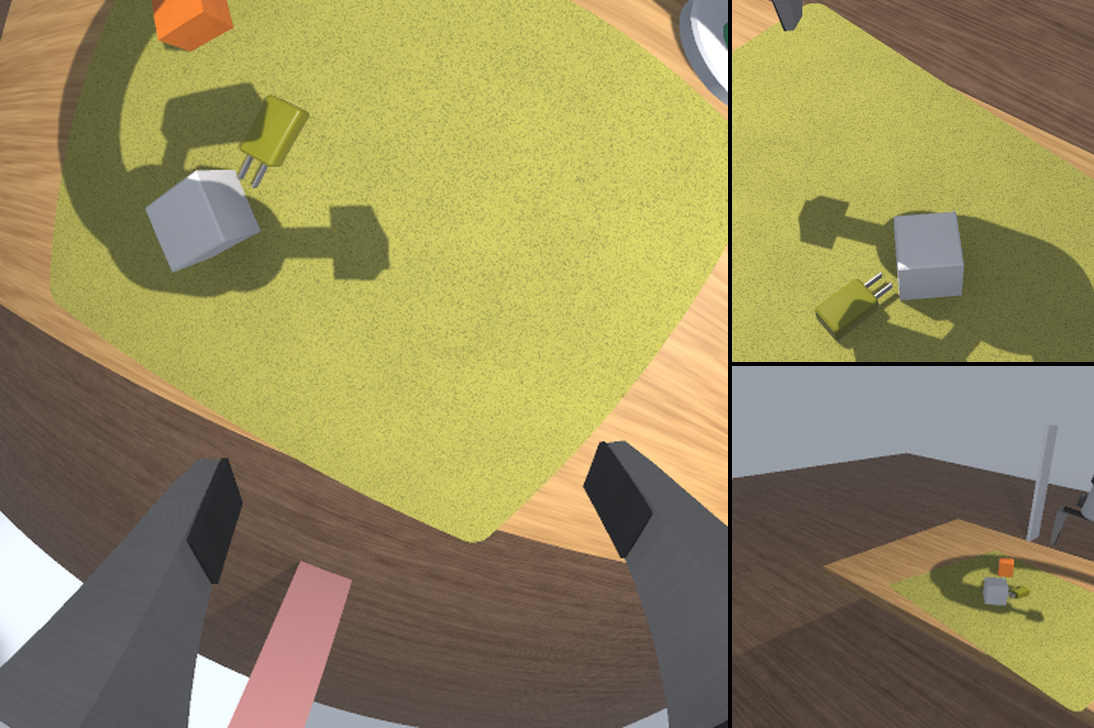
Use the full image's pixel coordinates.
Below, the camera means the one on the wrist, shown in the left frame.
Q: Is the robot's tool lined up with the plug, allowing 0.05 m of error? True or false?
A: False
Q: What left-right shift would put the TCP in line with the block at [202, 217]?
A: Laterally, the block at [202, 217] lies away from the gripper tips by 0.112 m left.
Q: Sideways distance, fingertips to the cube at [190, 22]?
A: For the fingers to line up with the cube at [190, 22], the hand should shift 0.127 m left.
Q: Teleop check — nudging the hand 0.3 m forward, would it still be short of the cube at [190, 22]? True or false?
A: False
